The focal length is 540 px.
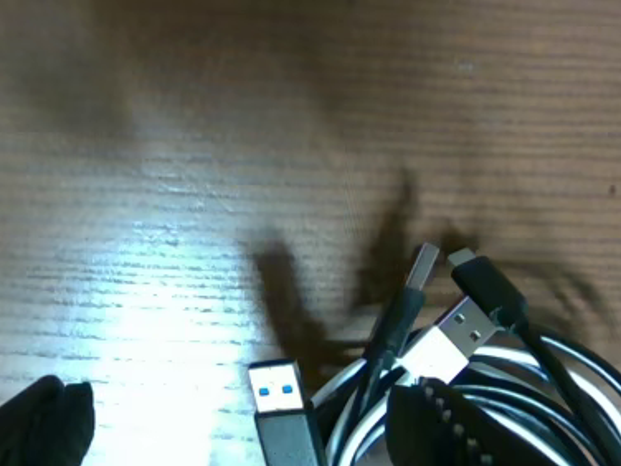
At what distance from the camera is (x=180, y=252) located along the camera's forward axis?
153mm

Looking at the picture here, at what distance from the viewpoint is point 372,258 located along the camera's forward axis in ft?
0.551

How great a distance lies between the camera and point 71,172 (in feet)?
0.454

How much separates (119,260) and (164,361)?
36mm

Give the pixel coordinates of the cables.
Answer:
[486, 288]

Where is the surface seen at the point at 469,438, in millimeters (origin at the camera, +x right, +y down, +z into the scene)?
(21, 28, 77)

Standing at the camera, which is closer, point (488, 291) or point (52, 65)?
point (52, 65)

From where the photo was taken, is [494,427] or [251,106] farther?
[251,106]

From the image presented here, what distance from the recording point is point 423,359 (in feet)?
0.500

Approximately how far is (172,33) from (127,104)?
2.2 cm

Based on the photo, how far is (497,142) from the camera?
165mm

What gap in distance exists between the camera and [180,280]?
15.6 cm

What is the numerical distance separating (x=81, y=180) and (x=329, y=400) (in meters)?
0.097

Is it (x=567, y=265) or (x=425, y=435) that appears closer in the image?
(x=425, y=435)

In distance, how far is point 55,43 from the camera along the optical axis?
0.419ft

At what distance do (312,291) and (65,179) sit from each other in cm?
8.0

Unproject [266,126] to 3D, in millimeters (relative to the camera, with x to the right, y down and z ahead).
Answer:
(-12, -29, 147)

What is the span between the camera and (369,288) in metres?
0.171
